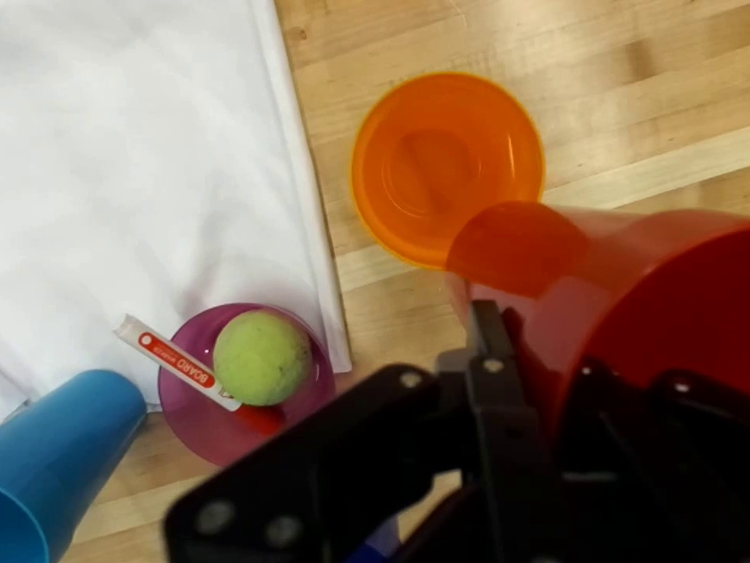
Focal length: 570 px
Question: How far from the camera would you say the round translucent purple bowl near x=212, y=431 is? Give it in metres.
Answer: 0.408m

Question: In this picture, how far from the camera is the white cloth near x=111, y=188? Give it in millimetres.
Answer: 403mm

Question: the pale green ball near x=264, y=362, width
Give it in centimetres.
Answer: 6.1cm

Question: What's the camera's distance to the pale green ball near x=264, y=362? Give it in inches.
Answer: 14.3in

